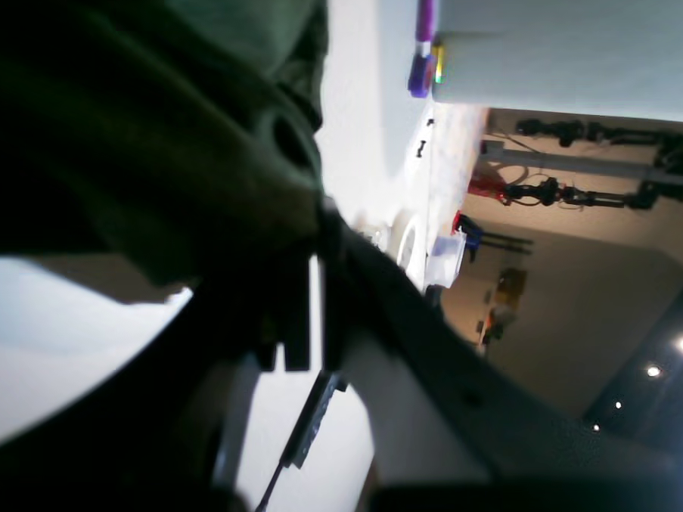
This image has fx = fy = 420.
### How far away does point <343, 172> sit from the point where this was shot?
Roughly 15.0 inches

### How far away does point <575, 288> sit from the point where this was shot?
Roughly 188.0 inches

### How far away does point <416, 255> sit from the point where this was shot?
Roughly 34.4 inches

